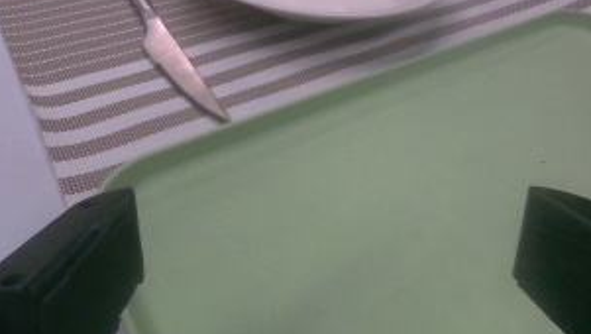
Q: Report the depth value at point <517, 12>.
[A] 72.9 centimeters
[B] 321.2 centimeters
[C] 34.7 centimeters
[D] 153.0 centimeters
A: [C]
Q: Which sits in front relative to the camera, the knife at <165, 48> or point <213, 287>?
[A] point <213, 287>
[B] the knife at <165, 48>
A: [A]
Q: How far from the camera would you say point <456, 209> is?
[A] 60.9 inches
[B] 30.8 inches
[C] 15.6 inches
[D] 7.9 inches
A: [D]
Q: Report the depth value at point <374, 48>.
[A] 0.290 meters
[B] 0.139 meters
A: [A]
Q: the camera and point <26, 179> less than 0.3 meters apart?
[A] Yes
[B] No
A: [A]
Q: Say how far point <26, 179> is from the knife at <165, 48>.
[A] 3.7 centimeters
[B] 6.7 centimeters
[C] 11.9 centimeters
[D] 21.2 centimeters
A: [C]
